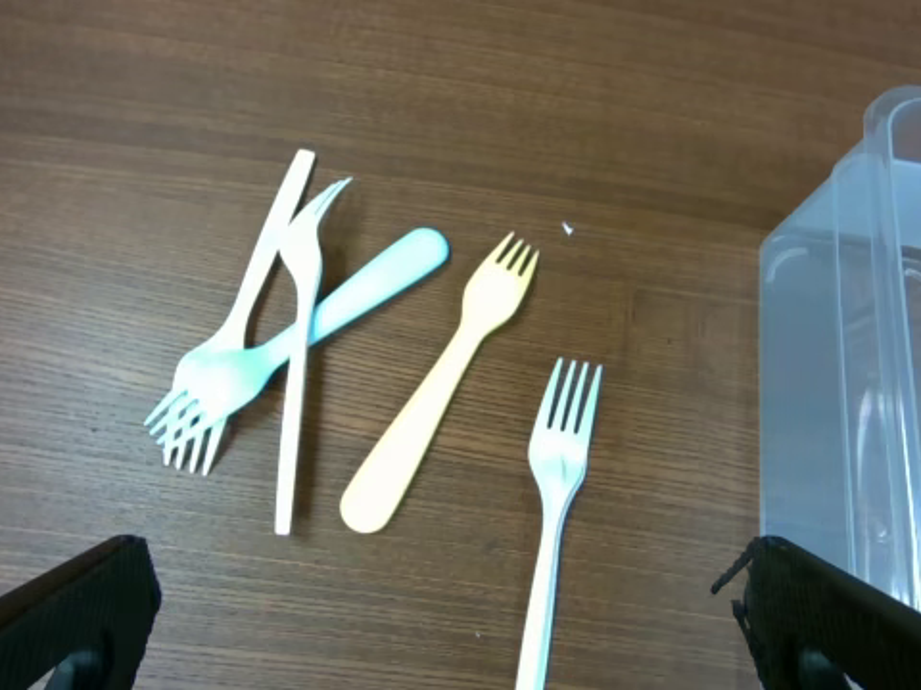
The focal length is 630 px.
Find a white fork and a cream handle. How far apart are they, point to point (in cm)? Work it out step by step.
White fork: pixel (561, 437), depth ≈ 28.2 cm
Cream handle: pixel (373, 495), depth ≈ 26.6 cm
Offset across the image ≈ 8.6 cm
Depth offset = 28.2 - 26.6 = 1.6 cm
Total distance = √(offset across the image² + depth offset²) = √(8.6² + 1.6²) = 8.7 cm
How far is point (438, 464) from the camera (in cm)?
27.5
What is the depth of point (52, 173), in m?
0.305
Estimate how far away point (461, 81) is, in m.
0.345
